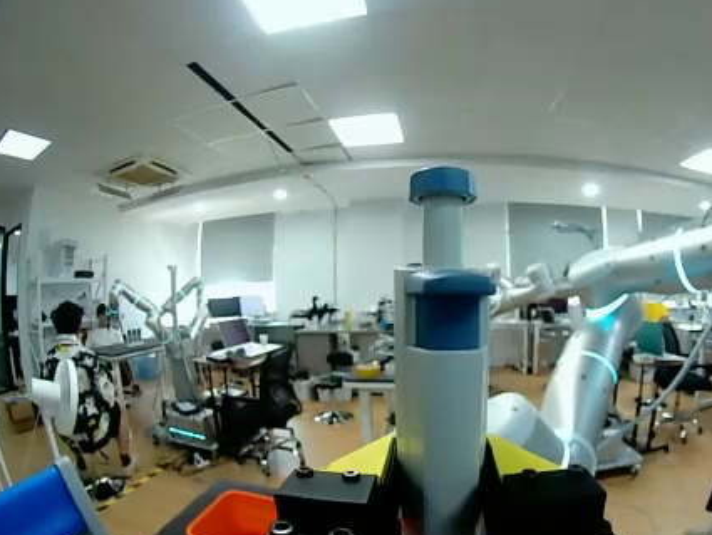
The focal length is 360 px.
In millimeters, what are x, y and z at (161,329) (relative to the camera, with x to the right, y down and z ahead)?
(-1584, 431, 2520)

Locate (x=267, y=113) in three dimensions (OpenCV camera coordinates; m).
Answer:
(-0.782, -1.266, 2.696)

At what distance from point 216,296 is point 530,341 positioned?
5016 mm

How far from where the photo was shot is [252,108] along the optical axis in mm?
2582

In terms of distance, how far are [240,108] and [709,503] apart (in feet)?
12.51

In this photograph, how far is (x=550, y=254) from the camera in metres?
4.71

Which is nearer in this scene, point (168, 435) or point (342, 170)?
point (168, 435)

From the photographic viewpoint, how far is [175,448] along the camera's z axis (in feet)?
7.67

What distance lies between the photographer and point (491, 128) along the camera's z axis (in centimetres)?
286.9

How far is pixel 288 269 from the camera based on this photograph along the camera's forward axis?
548.9cm

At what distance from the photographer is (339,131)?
3.03 meters

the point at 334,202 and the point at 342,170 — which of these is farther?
the point at 334,202

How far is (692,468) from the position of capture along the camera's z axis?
1.18 metres

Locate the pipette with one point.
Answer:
(438,443)

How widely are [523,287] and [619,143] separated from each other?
2421mm

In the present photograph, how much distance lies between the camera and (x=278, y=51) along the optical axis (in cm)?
190.0

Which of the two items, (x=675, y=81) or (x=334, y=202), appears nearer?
(x=675, y=81)

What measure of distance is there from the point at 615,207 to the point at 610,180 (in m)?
1.44
